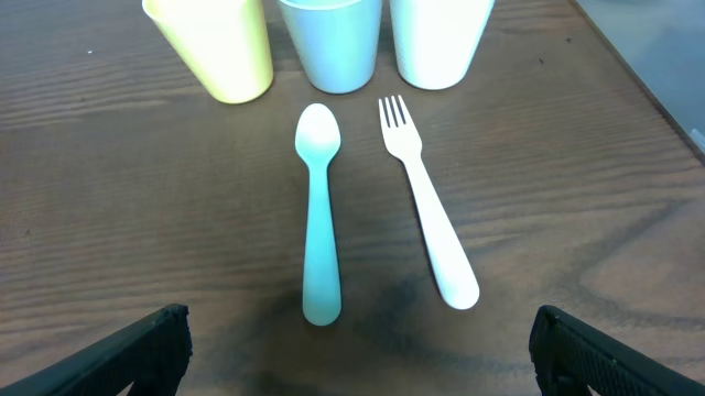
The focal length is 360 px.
Lateral offset, tool tip to the fork at column 456, row 281 (inches)? Format: JSON Count right as positive.
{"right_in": 2.3}
The yellow cup at column 214, row 29, left or right of the fingertips, and how much (inches)? Format: JSON Count right as positive.
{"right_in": -3.5}
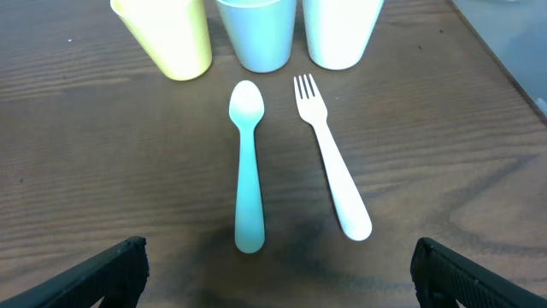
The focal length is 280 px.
Lateral offset, tool tip to the yellow cup at column 166, row 22 (inches)? Format: JSON Count right as positive.
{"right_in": -3.5}
The spoon at column 245, row 99, left or right of the fingertips, and how much (inches)? Format: JSON Count right as positive.
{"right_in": -1.1}
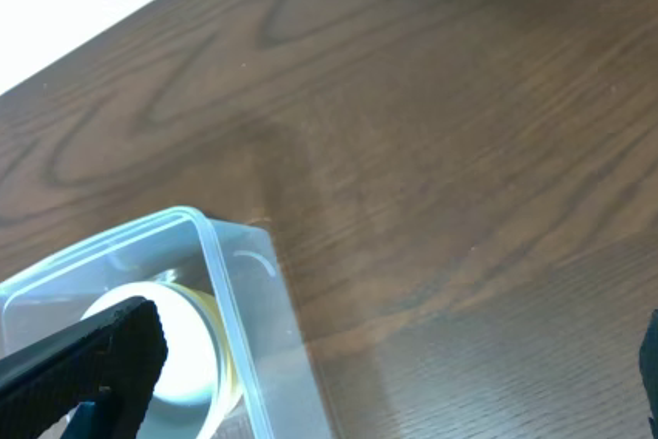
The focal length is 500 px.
Lateral offset, tool tip to the container at column 27, row 303 (inches)? Format: JSON Positive means right.
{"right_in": -9.9}
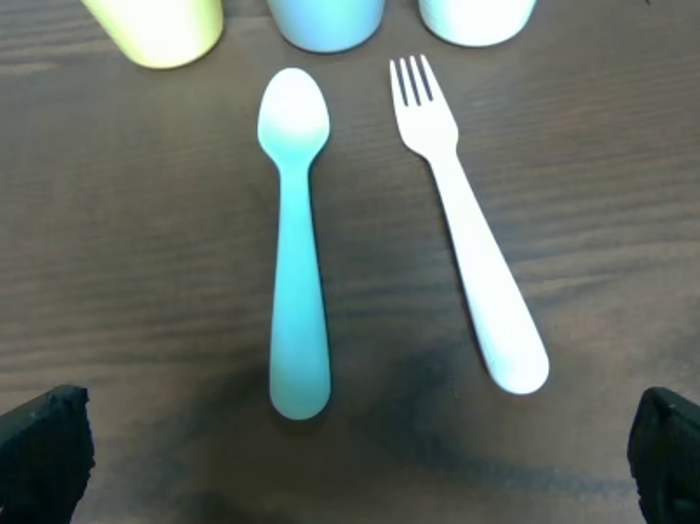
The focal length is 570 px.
Lateral offset, tool tip to the fork at column 512, row 349 (inches)? Format: JSON Use signs: + is right.
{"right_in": 2.3}
